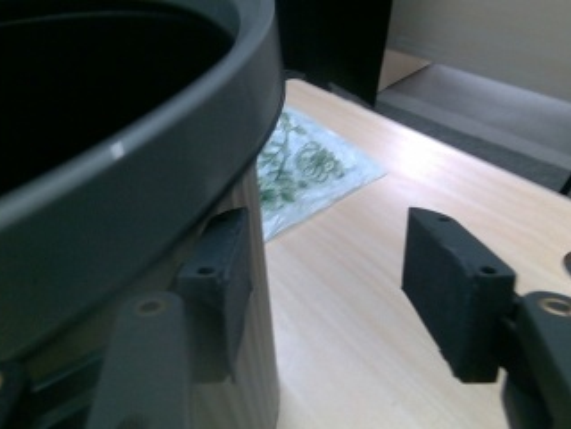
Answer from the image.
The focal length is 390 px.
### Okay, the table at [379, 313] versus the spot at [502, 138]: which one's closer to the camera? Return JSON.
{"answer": "table at [379, 313]"}

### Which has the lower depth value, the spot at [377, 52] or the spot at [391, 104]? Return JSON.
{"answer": "spot at [377, 52]"}

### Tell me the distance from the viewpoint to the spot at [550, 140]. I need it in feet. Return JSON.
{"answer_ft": 5.2}

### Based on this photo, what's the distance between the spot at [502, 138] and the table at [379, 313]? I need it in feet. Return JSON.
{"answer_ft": 5.2}

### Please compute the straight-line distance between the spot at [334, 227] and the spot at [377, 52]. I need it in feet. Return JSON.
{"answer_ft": 4.1}

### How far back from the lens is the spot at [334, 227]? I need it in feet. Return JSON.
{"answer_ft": 1.4}

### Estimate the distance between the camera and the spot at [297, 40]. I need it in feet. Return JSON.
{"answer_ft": 5.8}

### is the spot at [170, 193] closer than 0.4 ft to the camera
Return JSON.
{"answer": true}

